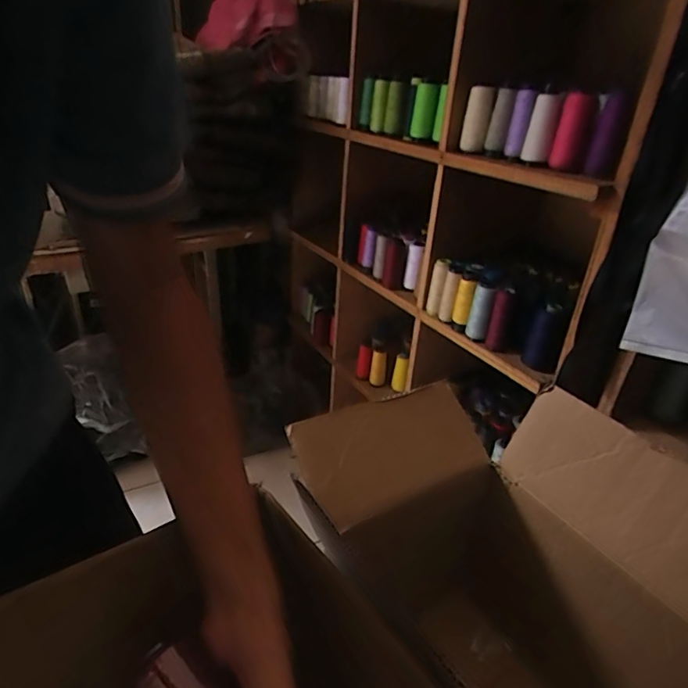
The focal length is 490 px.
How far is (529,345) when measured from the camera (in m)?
0.86

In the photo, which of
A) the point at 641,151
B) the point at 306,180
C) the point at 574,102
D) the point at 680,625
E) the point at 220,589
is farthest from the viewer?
the point at 306,180

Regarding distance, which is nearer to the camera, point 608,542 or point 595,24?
point 608,542

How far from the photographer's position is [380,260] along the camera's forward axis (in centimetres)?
112.3

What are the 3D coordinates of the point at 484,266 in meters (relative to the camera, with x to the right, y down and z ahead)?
(0.257, -0.141, 0.892)

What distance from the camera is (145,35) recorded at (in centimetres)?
22.5

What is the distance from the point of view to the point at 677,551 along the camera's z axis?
1.375ft

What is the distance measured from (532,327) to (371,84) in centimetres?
61.6

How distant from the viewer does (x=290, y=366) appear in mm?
1674

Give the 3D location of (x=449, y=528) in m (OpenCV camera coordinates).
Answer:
(0.158, 0.276, 0.730)

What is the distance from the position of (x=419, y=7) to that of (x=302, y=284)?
880 mm

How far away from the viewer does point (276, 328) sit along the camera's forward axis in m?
1.68

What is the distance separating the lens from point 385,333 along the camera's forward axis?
1.30 meters

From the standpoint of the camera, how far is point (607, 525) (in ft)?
1.52

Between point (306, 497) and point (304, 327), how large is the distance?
1.29m

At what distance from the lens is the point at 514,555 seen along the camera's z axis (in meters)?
0.65

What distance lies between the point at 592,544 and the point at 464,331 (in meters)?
0.51

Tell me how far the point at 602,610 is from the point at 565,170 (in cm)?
57.6

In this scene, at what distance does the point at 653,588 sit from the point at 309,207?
118.3 cm

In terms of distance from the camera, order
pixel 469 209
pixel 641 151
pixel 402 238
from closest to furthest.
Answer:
pixel 641 151
pixel 469 209
pixel 402 238

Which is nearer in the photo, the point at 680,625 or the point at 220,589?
the point at 220,589

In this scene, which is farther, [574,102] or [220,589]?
[574,102]

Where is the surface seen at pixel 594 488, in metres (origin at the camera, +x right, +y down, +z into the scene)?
(0.250, 0.144, 0.485)
